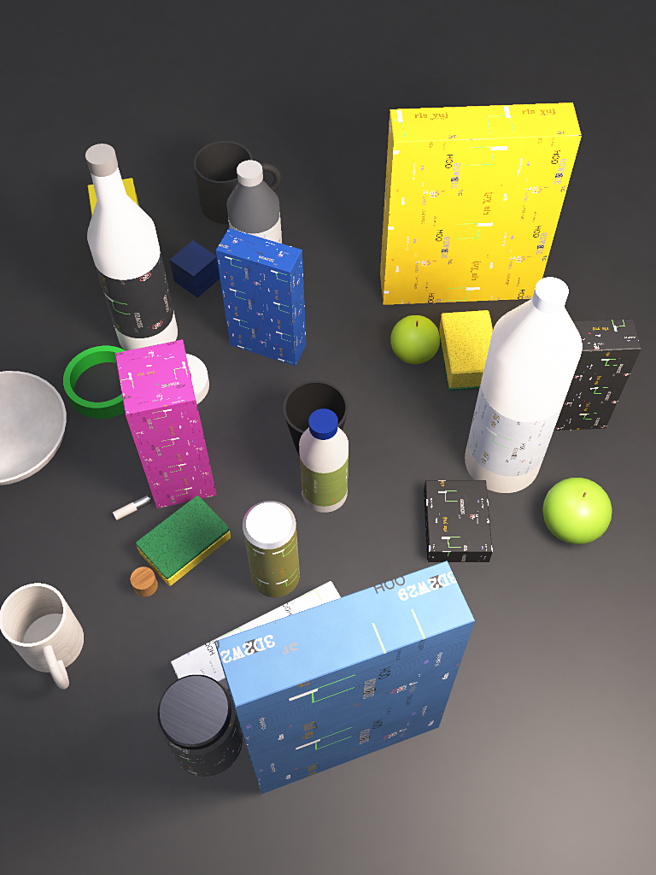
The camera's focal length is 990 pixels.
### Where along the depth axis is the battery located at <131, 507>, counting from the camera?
About 112 centimetres.

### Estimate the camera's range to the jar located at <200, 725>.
About 89 centimetres.

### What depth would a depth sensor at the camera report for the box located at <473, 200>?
About 113 centimetres.

